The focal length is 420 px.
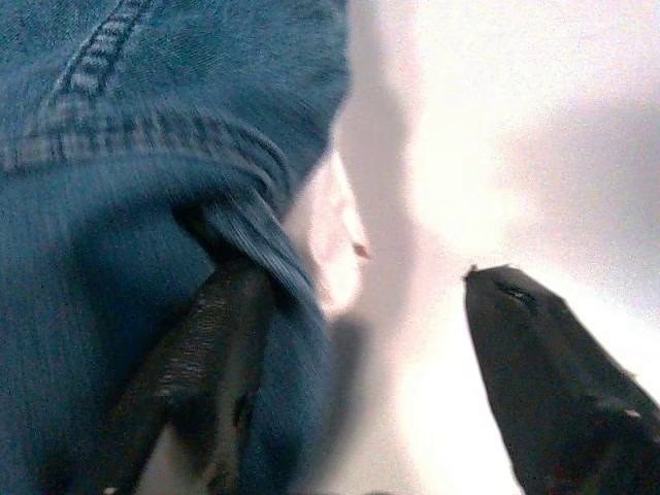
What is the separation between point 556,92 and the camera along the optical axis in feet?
0.636

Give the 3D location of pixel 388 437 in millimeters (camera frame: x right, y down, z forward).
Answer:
(19, 65, 145)

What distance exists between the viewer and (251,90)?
125mm

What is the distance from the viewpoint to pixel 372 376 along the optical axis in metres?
0.154

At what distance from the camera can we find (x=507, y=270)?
0.297ft

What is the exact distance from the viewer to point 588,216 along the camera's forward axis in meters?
0.171

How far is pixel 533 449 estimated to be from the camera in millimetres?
70

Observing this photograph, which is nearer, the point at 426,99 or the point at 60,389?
the point at 60,389

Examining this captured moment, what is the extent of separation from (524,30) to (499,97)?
0.143 ft

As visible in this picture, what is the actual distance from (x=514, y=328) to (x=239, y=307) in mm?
50

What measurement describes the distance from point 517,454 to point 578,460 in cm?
1.4

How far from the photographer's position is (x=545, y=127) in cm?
18.8

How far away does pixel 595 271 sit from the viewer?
163mm

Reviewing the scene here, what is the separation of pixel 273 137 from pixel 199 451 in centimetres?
8.5

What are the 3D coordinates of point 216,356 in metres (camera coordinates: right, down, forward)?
(-0.018, 0.016, 0.064)

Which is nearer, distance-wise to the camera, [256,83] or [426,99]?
[256,83]

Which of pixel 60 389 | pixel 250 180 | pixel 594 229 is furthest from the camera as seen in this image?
pixel 594 229

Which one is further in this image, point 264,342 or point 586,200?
point 586,200

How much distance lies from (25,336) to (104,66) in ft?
0.270

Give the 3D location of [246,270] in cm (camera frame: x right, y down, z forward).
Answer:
(-1.8, 0.5, 8.5)

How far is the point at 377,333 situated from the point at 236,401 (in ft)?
0.322

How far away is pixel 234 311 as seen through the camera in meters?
0.073

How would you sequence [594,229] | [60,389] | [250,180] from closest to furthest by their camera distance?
[60,389]
[250,180]
[594,229]
